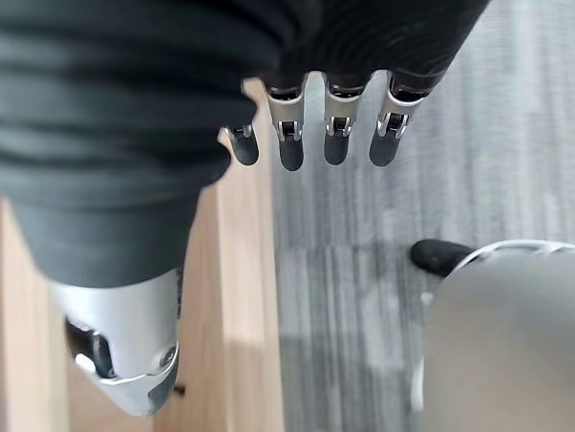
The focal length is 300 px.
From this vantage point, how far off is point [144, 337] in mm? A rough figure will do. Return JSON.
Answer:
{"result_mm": 90}
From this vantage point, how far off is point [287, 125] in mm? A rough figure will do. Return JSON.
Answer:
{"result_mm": 152}
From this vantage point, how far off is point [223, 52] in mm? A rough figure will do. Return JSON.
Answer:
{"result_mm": 55}
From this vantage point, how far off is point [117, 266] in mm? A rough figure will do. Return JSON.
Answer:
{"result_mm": 70}
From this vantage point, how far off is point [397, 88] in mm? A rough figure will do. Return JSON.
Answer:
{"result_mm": 114}
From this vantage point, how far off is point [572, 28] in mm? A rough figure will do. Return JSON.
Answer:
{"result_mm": 527}
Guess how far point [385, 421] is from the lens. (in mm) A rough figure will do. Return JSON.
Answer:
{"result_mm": 577}
